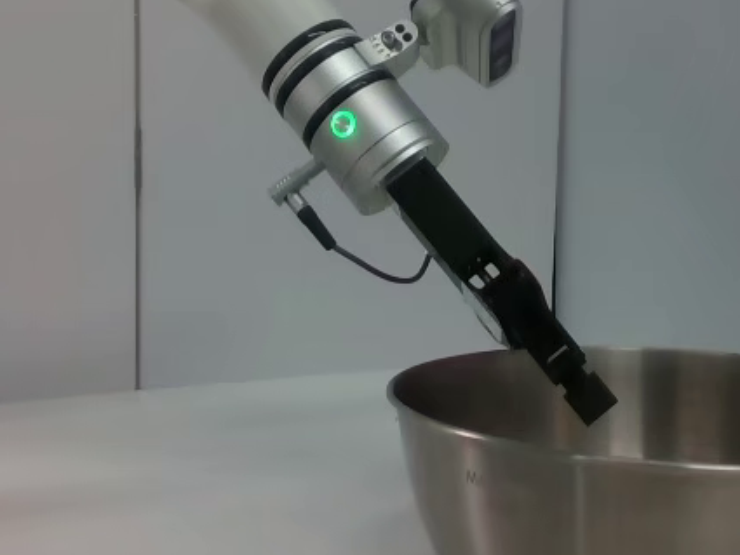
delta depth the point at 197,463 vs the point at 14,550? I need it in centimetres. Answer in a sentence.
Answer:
Relative to the point at 14,550, the point at 197,463 is further back by 14.2 cm.
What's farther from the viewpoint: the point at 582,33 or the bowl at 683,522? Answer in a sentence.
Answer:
Of the point at 582,33 and the bowl at 683,522, the more distant from the viewpoint is the point at 582,33.
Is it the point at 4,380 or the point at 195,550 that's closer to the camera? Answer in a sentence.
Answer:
Between the point at 4,380 and the point at 195,550, the one closer to the camera is the point at 195,550.
